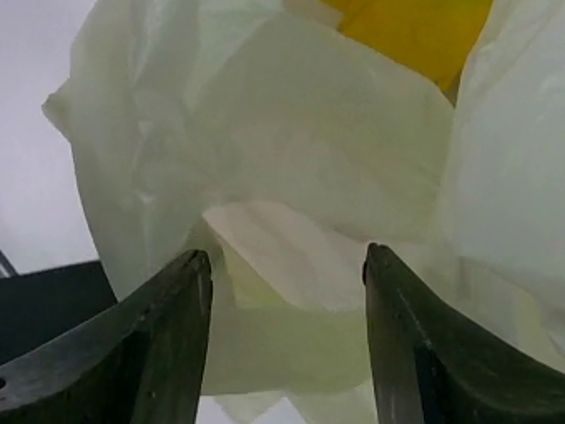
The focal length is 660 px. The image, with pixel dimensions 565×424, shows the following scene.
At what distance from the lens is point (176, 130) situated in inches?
5.45

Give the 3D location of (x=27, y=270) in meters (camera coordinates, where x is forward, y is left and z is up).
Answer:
(0.434, 0.165, -0.037)

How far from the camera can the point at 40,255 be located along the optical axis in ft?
1.40

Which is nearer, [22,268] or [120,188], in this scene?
[120,188]

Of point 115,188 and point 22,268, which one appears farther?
point 22,268

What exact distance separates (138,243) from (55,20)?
0.30m

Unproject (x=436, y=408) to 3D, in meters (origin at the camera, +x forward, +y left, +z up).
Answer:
(0.062, -0.015, -0.018)

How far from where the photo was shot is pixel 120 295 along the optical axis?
6.14 inches

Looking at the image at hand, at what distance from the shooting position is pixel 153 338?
9.5 cm

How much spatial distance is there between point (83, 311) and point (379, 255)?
2.66 inches

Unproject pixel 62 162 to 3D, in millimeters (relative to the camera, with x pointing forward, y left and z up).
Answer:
(406, 134, 31)

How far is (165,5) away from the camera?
0.432 ft

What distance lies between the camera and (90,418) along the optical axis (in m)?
0.07

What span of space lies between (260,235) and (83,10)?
0.938 ft

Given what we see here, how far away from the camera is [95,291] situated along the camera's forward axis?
6.19 inches

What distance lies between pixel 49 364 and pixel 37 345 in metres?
0.06

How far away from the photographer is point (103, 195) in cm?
15.2

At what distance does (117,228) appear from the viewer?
0.497ft

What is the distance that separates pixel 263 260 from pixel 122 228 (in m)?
0.03

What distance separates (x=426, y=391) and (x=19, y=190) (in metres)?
0.41
